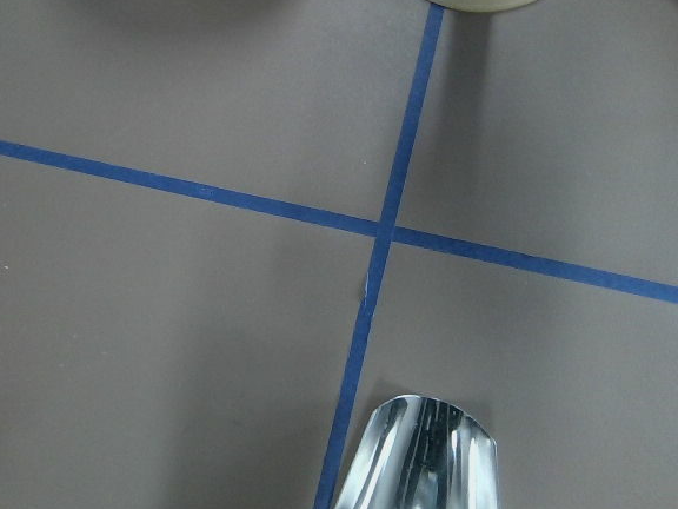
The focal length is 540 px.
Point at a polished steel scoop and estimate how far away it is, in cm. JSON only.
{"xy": [420, 482], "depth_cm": 30.4}
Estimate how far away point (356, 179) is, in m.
0.351
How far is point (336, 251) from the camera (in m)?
0.345
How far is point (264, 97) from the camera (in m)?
0.365
